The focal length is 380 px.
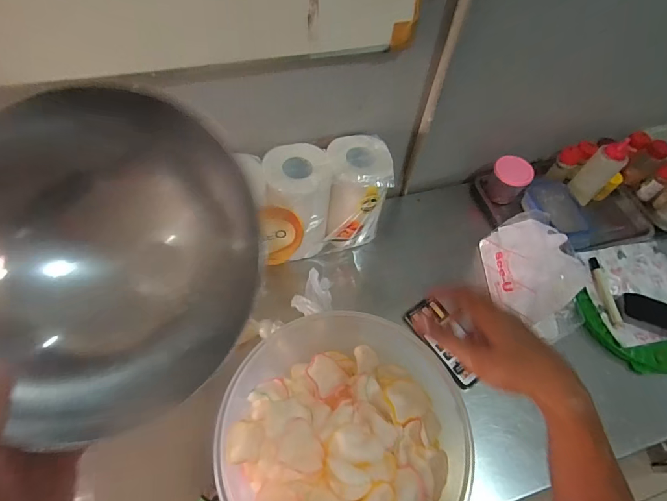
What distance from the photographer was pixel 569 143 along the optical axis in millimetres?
841

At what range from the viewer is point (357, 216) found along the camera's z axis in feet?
2.21

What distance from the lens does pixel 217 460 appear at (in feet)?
1.24

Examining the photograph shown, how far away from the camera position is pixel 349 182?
589 mm

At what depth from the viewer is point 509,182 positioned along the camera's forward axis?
820 mm

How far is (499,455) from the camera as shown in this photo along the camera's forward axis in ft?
1.98

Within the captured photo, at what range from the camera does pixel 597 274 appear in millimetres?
759

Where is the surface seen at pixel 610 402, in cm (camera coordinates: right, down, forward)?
(48.5, 26.6, 66.2)

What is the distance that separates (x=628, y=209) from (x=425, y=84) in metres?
0.61

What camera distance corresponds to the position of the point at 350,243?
0.77 meters

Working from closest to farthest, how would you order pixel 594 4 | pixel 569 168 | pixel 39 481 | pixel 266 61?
pixel 39 481 → pixel 266 61 → pixel 594 4 → pixel 569 168

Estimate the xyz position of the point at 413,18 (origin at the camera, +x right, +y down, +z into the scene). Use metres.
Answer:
(0.108, -0.314, 0.513)

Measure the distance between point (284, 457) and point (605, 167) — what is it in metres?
0.81

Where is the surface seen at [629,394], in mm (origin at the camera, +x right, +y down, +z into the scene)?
(512, 250, 657)

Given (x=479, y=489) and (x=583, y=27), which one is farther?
(x=583, y=27)

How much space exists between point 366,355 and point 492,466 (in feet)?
1.04

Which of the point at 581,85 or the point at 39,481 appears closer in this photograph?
the point at 39,481

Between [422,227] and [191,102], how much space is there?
20.83 inches

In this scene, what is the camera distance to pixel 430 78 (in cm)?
62.3

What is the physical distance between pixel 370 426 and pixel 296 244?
0.35 metres

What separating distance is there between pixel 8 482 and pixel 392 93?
2.053 feet

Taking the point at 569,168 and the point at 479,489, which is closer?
the point at 479,489

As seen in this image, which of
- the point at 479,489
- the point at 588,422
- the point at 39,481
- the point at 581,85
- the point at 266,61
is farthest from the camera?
the point at 581,85
